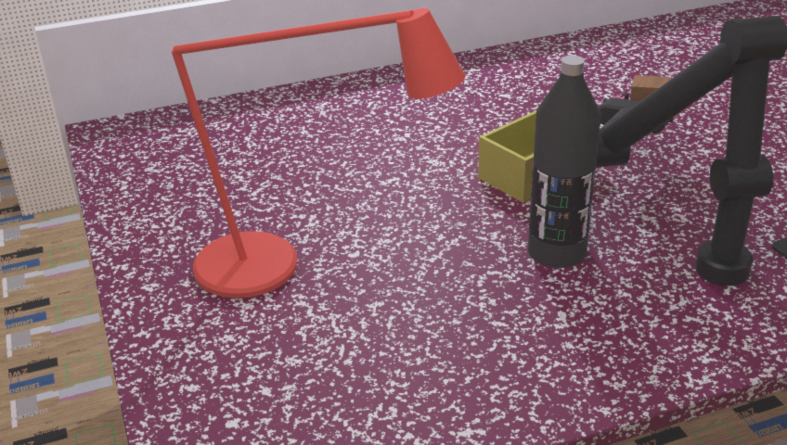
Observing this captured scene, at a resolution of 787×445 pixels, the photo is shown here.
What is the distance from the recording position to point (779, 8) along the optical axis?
2.212 m

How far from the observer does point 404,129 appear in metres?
1.790

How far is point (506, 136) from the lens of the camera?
163.5 centimetres

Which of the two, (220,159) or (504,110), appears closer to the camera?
(220,159)

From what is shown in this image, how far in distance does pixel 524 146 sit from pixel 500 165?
11.7 cm

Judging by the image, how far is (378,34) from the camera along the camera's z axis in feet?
6.480

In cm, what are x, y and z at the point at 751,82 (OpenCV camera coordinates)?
(45.8, -18.0, 124.6)

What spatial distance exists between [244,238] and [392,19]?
488 millimetres

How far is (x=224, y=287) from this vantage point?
4.534 feet

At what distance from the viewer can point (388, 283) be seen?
55.49 inches

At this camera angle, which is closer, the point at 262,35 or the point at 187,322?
the point at 262,35

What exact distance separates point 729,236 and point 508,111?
59.2 centimetres

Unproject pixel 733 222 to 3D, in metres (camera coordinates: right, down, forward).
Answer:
(0.466, 0.001, 1.337)

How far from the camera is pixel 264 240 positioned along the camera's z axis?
147.5 centimetres

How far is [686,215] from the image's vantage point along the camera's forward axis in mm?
1533

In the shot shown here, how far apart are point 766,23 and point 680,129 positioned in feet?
1.795

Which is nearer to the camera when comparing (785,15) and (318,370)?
(318,370)

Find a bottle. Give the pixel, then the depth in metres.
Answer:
(563, 169), 1.335 metres
